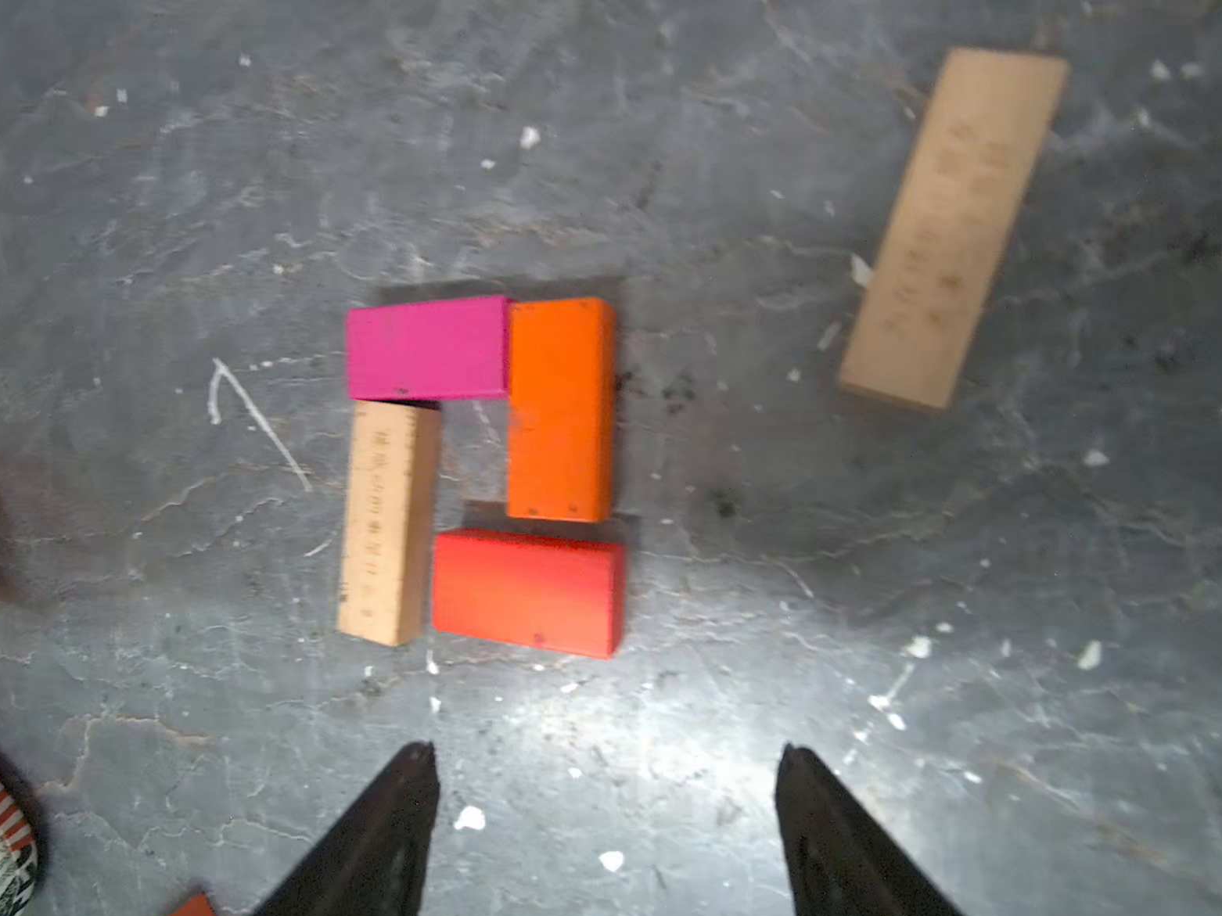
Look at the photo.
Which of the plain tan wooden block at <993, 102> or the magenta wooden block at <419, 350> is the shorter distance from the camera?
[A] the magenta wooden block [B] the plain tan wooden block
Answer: B
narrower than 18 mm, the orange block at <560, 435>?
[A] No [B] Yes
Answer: A
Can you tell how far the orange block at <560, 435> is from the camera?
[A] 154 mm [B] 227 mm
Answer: A
